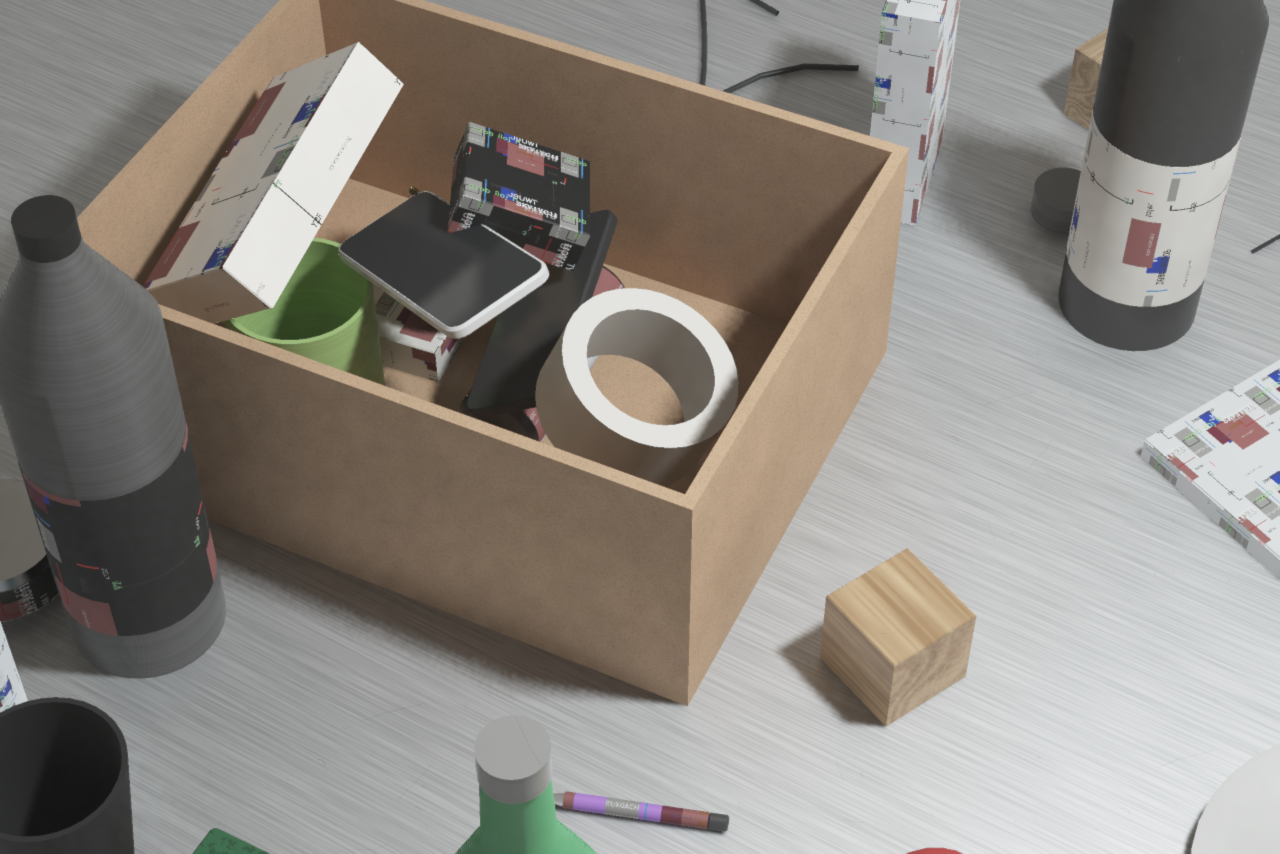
> So how far away from us is the cylinder at column 1055, row 199 in this picture? A rough figure will do.
The camera sees the cylinder at column 1055, row 199 at a depth of 1.5m.
> the depth at the box at column 274, row 187? A rough figure will do.
The photo places the box at column 274, row 187 at a depth of 1.3m.
> Camera-to-pen at column 642, row 810 range? A rough figure will do.
The camera sees the pen at column 642, row 810 at a depth of 1.2m.
> Find the distance between point column 306, row 458 and the camera. A rough figure will do.
The distance between the lens and point column 306, row 458 is 1.3m.
